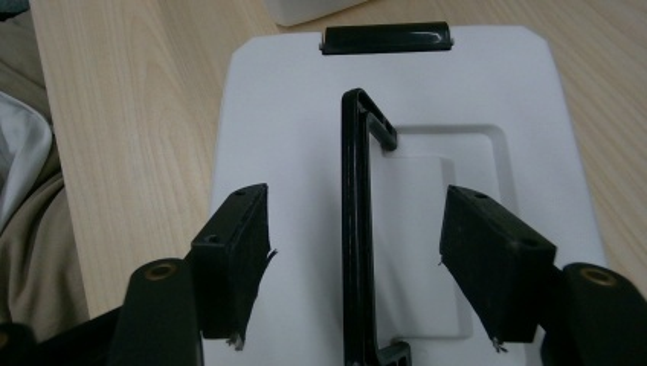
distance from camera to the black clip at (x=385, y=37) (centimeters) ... 17.9
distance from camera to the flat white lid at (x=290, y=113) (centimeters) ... 17.1
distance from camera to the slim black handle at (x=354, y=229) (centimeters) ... 10.8
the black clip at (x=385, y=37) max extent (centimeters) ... 6.8
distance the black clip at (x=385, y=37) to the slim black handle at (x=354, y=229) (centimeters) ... 12.0
